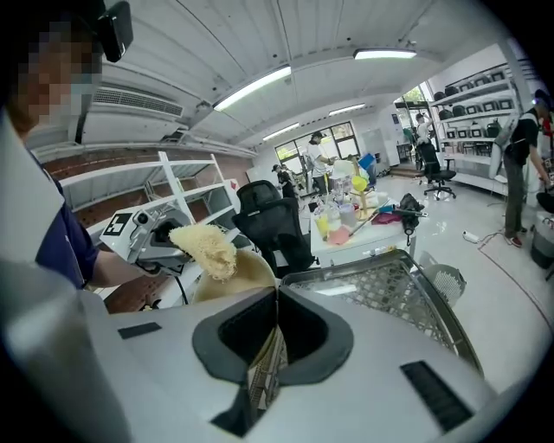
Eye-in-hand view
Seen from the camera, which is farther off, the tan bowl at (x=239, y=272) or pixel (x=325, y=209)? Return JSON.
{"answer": "pixel (x=325, y=209)"}

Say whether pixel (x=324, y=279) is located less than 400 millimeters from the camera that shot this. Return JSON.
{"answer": false}

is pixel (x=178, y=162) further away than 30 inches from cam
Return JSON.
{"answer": true}

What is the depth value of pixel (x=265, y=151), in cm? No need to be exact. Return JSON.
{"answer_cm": 447}

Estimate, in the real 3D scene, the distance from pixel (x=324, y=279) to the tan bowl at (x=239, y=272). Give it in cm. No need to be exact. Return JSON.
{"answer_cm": 53}

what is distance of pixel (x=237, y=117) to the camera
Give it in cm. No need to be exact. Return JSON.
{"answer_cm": 238}

